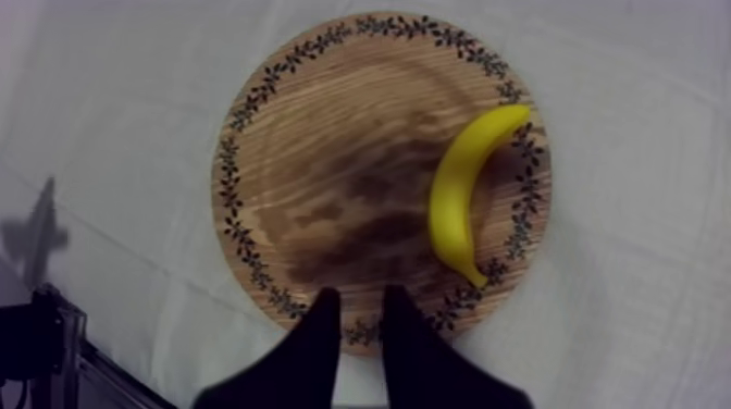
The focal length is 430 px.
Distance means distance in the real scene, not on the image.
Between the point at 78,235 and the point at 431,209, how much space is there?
0.424m

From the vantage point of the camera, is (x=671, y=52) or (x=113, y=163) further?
(x=113, y=163)

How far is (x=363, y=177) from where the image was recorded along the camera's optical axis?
1.189 feet

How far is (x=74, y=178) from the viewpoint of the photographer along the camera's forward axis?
436mm

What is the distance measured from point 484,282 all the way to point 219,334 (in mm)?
252

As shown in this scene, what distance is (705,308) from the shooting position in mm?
295

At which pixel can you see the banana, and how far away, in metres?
(466,190), 0.315 metres

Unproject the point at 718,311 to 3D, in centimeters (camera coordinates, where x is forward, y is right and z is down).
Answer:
(29.2, 31.8, 9.8)

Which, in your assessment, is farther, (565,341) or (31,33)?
(31,33)

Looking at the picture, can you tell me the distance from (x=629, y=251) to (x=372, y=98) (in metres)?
0.263

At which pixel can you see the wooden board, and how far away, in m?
(316, 152), 0.373 m

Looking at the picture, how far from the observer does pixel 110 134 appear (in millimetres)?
428

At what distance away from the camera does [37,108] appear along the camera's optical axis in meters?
0.471

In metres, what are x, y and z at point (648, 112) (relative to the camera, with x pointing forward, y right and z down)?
(0.320, 0.246, -0.085)

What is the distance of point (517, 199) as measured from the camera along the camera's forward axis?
0.329 meters

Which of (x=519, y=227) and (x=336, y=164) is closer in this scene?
(x=519, y=227)

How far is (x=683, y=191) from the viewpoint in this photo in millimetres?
309

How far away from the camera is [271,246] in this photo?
1.215ft

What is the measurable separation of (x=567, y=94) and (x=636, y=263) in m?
0.160
